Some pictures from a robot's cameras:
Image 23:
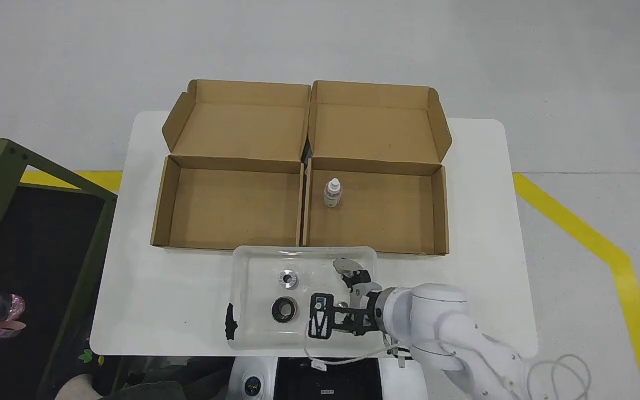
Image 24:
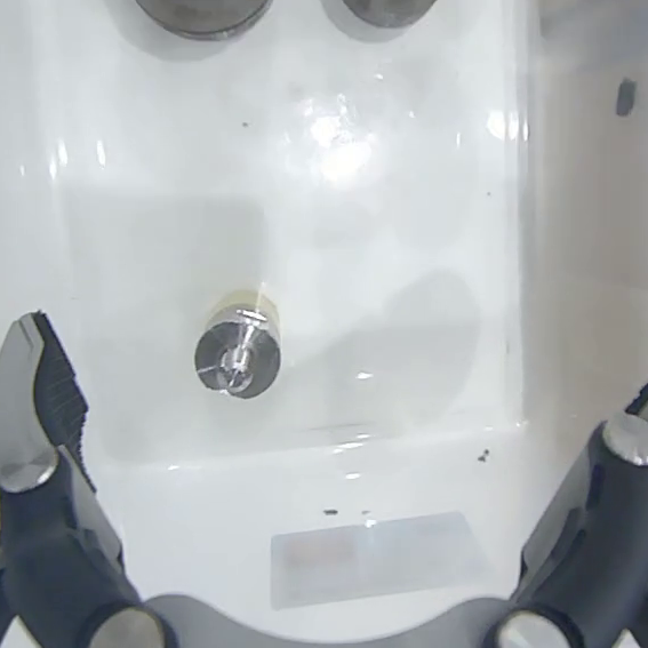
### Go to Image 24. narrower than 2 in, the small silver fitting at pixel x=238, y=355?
Yes.

